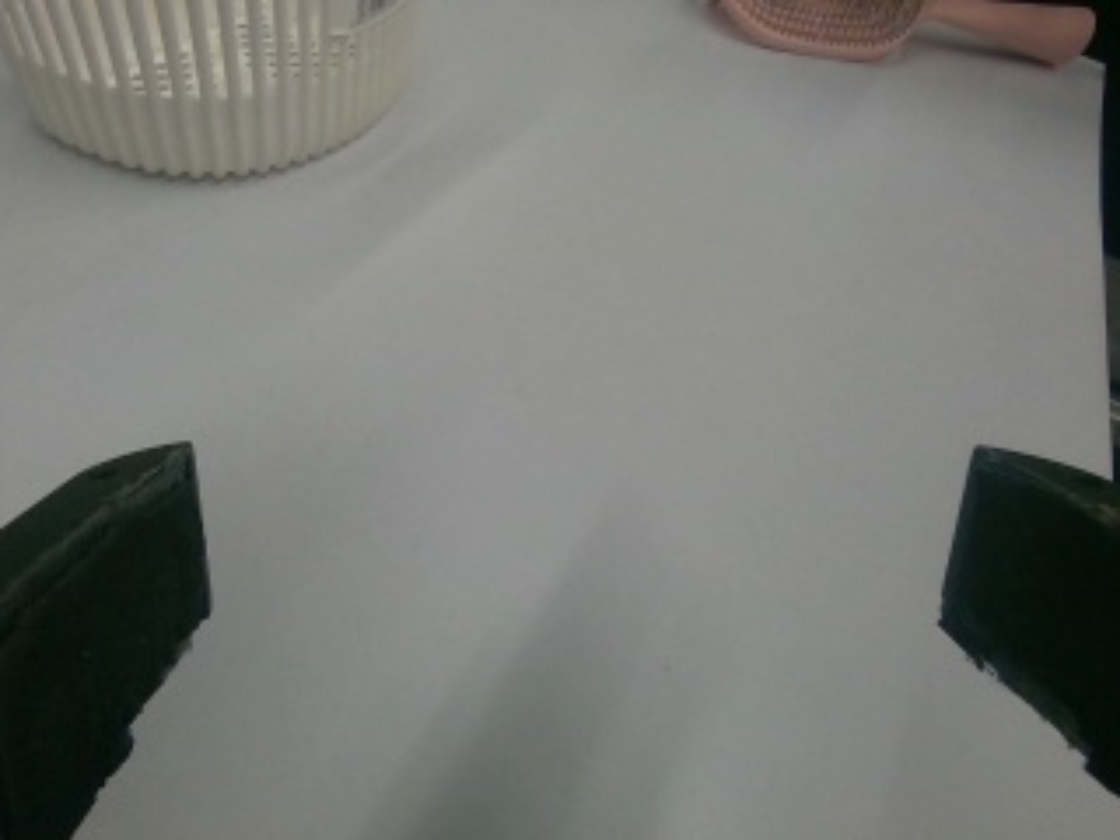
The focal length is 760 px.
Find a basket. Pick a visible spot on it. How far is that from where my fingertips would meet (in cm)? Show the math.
Where the fingertips would meet: pixel (572, 470), depth ~ 11.4 cm
Basket: pixel (204, 89), depth ~ 22.9 cm
Ahead = object depth - fingertip depth = 22.9 - 11.4 = 11.5 cm
Right of the fingertips ~ -10.1 cm
Down from the fingertips ~ -10.8 cm
Straight-line distance = sqrt(ahead**2 + right**2 + down**2) = sqrt(11.5**2 + (-10.1)**2 + (-10.8)**2) = 18.7 cm
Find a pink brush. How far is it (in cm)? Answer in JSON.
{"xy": [866, 33], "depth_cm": 41.4}
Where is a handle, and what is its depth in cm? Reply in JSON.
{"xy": [1044, 33], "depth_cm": 42.6}
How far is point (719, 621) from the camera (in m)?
0.18
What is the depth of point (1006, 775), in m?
0.17
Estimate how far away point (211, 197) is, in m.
0.25
